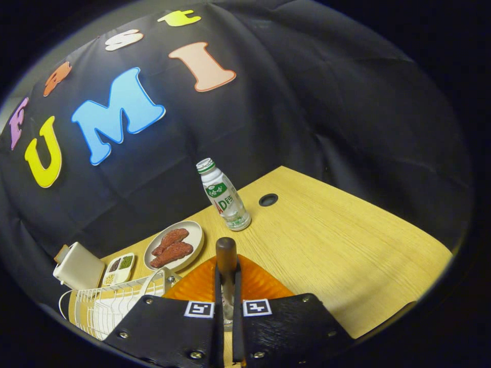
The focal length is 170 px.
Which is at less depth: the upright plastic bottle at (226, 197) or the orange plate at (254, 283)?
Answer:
orange plate
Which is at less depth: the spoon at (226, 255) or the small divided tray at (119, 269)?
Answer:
spoon
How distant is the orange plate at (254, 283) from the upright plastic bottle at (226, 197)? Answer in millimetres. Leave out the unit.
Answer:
255
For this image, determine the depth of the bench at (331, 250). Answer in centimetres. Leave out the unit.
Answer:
21.8
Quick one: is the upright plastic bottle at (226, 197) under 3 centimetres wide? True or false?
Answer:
False
